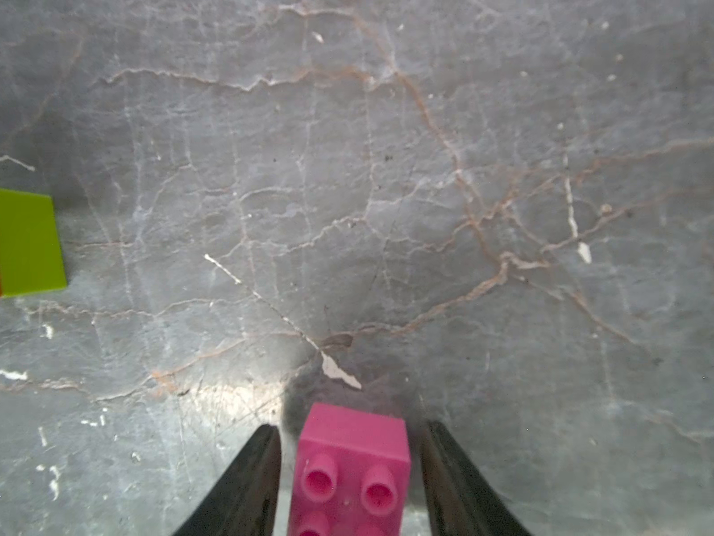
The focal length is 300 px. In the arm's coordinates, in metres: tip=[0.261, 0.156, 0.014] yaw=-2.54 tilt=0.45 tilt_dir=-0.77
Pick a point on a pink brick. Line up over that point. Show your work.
Pink brick: pixel (352, 463)
Spot straight below the gripper: (352, 438)
Offset right in the picture ≈ 0.001 m
Offset up in the picture ≈ 0.000 m
Picture right, in the arm's axes = (cos(yaw), sin(yaw)) = (cos(-2.54), sin(-2.54)) = (-0.824, -0.566)
Picture up, in the arm's axes = (-sin(yaw), cos(yaw)) = (0.566, -0.824)
Move = offset right · picture right + offset up · picture up = 0.001 · (-0.824, -0.566) + 0.000 · (0.566, -0.824) = (-0.001, -0.001) m
Goal = tip + move = (0.261, 0.156) + (-0.001, -0.001) = (0.260, 0.155) m
Distance to move = √((-0.001)² + (-0.001)²) = 0.001 m
Lined up already (within 0.02 m)? 0.001 < 0.02, so yes
